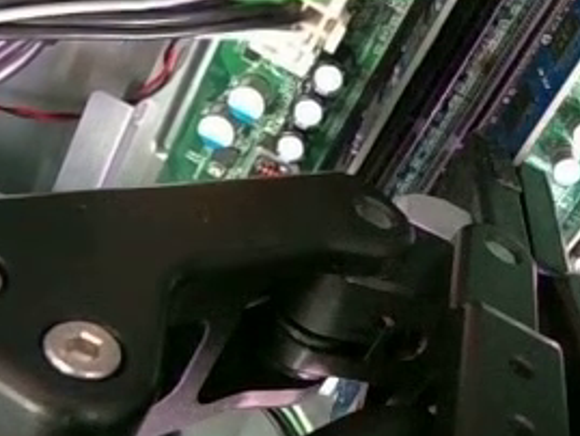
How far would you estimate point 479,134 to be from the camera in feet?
0.609

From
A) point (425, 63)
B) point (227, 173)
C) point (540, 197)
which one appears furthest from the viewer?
point (227, 173)

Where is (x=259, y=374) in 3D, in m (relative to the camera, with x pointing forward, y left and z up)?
(0.118, 0.004, -0.021)

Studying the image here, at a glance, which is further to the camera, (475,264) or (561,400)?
(475,264)

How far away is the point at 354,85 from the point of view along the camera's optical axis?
17.9 cm

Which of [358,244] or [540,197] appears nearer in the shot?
[358,244]

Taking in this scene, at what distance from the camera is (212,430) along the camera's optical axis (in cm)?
25.7

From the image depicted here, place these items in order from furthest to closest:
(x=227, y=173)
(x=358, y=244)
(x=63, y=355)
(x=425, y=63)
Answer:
(x=227, y=173) → (x=425, y=63) → (x=358, y=244) → (x=63, y=355)

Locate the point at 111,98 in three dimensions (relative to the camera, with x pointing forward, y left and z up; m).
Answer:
(0.208, 0.041, 0.028)

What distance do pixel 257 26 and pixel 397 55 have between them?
3.6 cm

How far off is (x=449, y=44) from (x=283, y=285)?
0.281ft

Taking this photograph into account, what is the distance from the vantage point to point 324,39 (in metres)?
0.164

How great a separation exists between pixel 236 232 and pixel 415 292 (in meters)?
0.028

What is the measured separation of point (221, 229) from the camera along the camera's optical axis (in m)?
0.102

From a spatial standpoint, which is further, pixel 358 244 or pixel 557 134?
pixel 557 134

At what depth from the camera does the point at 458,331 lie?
9.7 centimetres

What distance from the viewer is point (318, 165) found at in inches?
7.38

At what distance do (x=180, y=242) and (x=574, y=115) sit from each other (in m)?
0.117

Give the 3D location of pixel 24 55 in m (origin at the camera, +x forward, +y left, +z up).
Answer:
(0.152, 0.043, 0.027)

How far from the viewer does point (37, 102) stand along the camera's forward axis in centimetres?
22.1

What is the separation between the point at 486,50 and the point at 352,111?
31 mm

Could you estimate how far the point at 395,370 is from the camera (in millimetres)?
112
